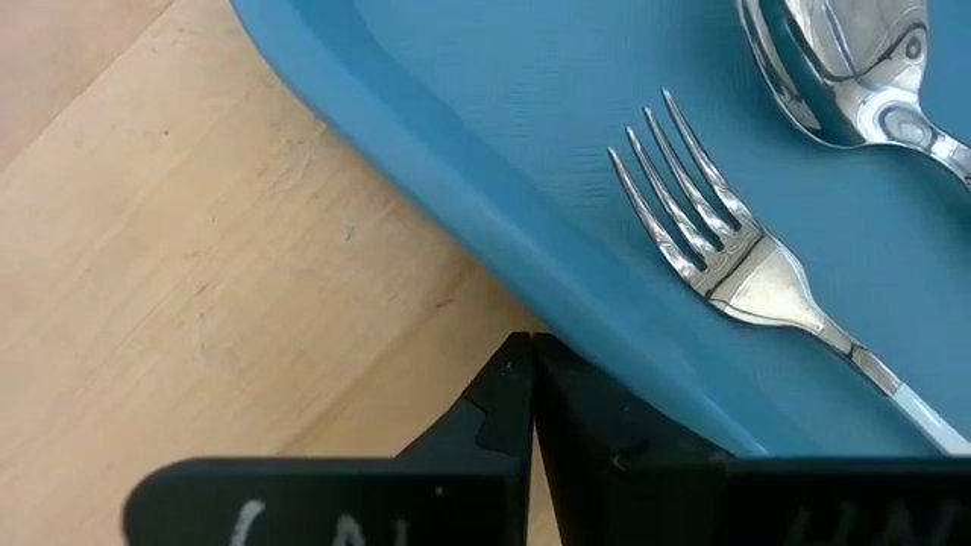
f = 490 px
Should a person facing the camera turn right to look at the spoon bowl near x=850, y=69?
no
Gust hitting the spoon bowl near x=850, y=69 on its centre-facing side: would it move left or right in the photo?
right
